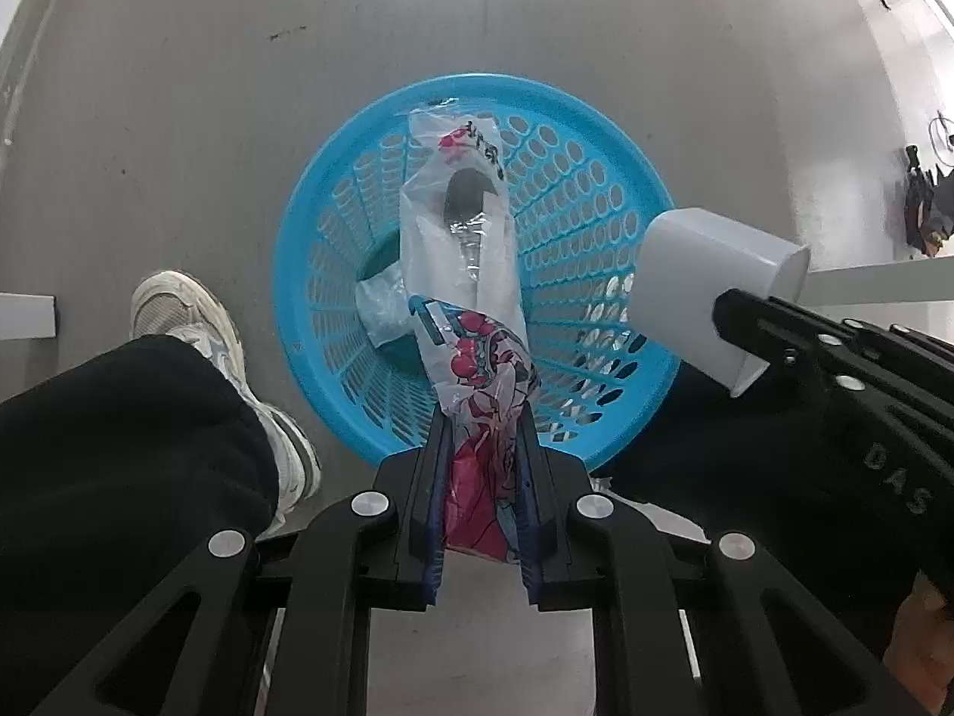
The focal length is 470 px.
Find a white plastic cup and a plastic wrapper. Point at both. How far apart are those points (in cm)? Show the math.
White plastic cup: at (694, 255), depth ≈ 15.6 cm
Plastic wrapper: at (383, 313), depth ≈ 47.2 cm
Gap in the image plane ≈ 18.0 cm
Depth gap = 47.2 - 15.6 = 31.6 cm
Total distance = sqrt(gap in the image plane^2 + depth gap^2) = sqrt(18.0^2 + 31.6^2) = 36.4 cm
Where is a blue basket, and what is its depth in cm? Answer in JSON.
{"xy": [585, 196], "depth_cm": 35.4}
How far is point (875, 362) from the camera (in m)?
0.106
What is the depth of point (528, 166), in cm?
36.3
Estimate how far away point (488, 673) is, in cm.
50.0
